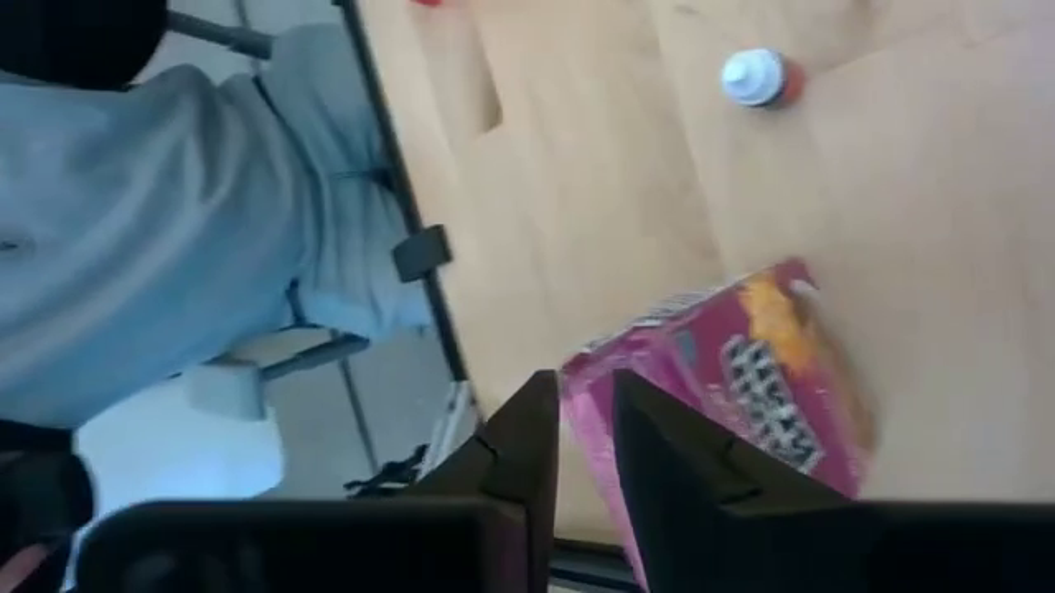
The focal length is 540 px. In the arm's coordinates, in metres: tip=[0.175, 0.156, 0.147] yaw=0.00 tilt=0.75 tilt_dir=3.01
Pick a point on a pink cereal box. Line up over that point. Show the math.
Pink cereal box: at (759, 396)
Going straight down, the gripper lands at: (685, 336)
Gap right in the picture ~ 0.014 m
Gap up in the picture ~ -0.019 m
Picture right, in the arm's axes = (cos(yaw), sin(yaw)) = (cos(0.00), sin(0.00)) = (1.000, 0.000)
Picture up, in the arm's axes = (-sin(yaw), cos(yaw)) = (0.000, 1.000)
Move = gap right * picture right + gap up * picture up = 0.014 * (1.000, 0.000) + (-0.019) * (0.000, 1.000) = (0.014, -0.019) m
New position = tip + move = (0.175, 0.156) + (0.014, -0.019) = (0.189, 0.137) m
Distance to move = sqrt(0.014**2 + (-0.019)**2) = 0.024 m
Lined up to begin with (within 0.02 m)? 0.024 >= 0.02, so no
